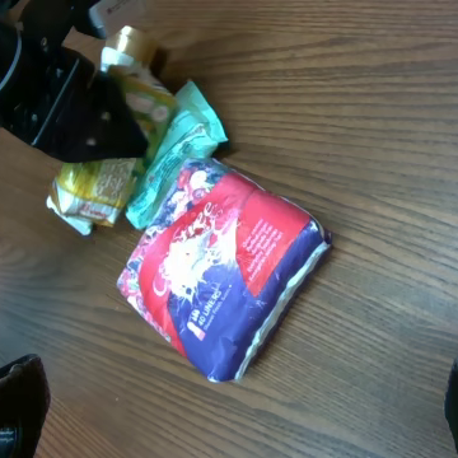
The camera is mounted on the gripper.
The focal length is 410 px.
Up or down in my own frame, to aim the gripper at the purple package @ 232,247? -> down
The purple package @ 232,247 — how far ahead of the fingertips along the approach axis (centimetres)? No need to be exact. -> 18
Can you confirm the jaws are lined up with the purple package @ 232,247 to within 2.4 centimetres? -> no
